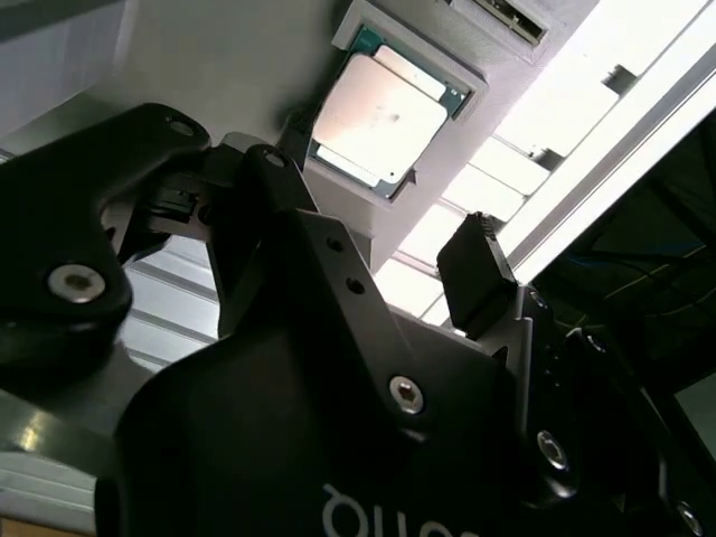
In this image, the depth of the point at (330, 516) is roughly 5.7 centimetres.
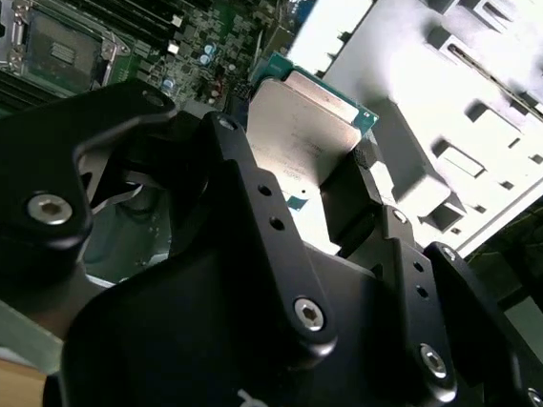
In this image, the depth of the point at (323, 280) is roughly 8.8 centimetres.
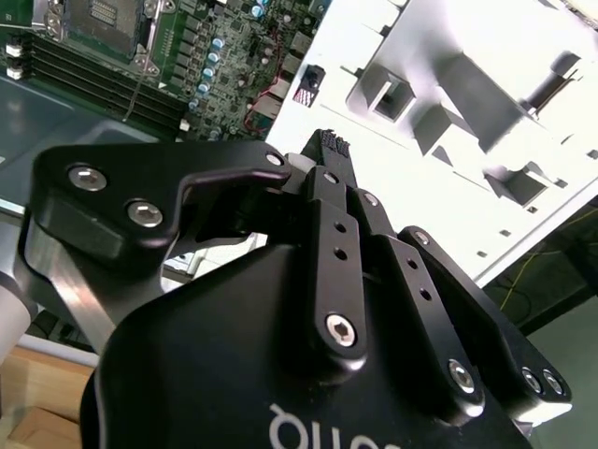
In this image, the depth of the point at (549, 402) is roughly 8.7 centimetres.
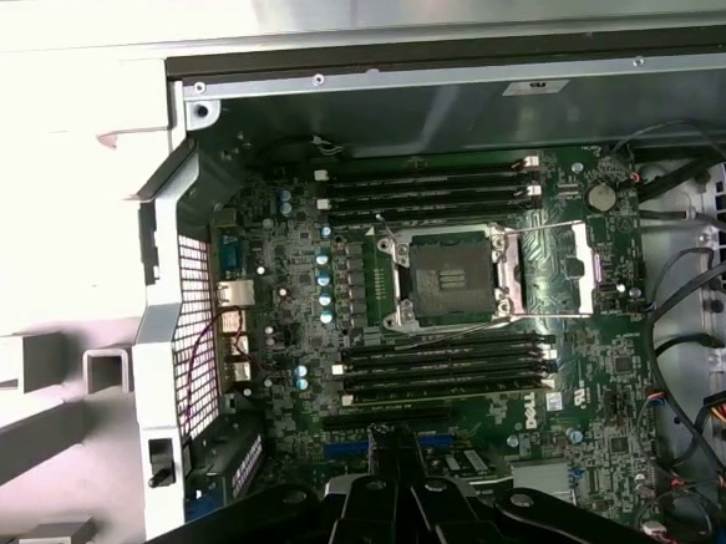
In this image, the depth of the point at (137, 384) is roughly 20.1 centimetres.
